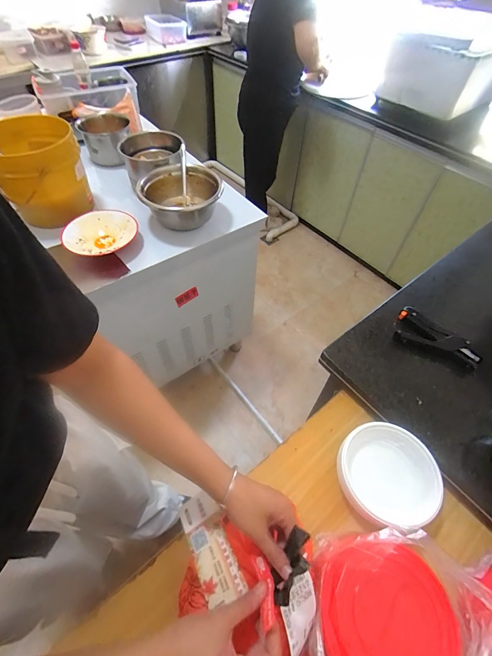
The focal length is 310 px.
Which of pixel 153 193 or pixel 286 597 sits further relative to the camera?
pixel 153 193

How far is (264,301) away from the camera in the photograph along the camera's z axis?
1.680m

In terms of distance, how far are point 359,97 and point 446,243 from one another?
0.759 m

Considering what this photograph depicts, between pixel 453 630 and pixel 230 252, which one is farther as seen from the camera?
pixel 230 252

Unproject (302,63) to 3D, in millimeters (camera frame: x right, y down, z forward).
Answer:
(248, -1161, 1331)

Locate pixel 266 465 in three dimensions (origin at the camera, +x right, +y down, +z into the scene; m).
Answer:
(0.036, 0.243, 0.549)

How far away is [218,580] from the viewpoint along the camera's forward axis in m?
0.389

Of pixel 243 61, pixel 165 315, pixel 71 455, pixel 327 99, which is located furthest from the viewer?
pixel 243 61

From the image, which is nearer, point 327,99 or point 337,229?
point 327,99

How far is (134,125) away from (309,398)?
4.175 feet

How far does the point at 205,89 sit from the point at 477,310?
222.1 centimetres

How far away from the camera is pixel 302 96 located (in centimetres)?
153.5

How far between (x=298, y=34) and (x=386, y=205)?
828mm

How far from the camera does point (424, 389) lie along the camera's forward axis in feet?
1.958

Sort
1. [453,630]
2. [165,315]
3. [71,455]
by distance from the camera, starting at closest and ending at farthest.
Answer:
1. [453,630]
2. [71,455]
3. [165,315]

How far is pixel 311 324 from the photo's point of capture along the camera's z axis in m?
1.687

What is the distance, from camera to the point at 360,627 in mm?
379

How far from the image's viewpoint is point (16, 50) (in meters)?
1.568

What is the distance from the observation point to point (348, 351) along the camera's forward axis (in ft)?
2.121

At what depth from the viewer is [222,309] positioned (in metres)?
1.179

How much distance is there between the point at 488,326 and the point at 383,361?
273mm

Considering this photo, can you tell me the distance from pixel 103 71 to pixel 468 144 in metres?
1.455

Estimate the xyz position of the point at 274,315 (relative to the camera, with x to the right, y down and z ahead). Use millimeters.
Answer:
(154, -71, 1635)
